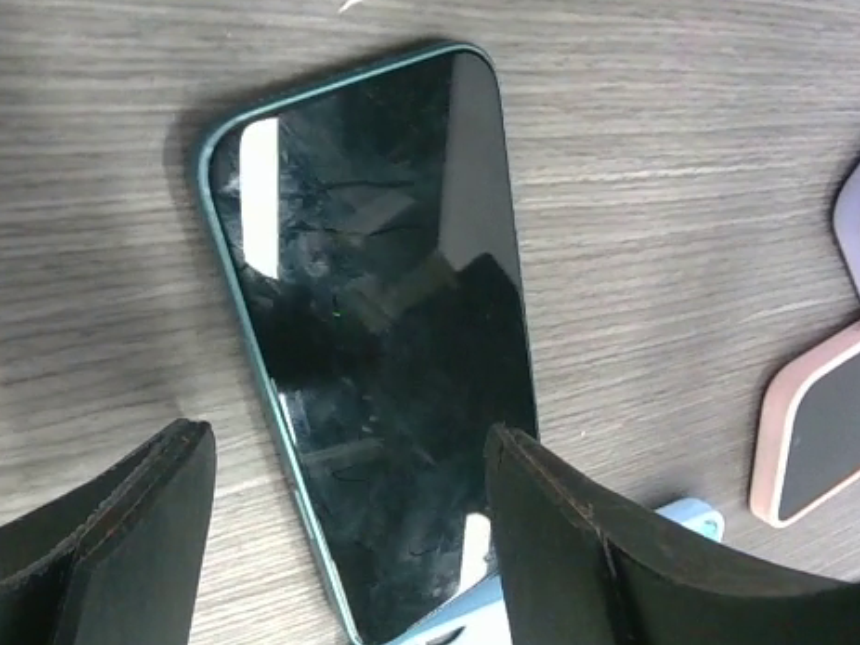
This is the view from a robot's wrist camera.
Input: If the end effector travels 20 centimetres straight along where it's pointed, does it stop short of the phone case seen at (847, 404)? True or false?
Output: False.
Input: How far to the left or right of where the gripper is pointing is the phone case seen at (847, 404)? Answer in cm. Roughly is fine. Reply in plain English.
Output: Seen from the wrist camera, the phone case seen at (847, 404) is offset from the fingertips by 19 centimetres to the right.
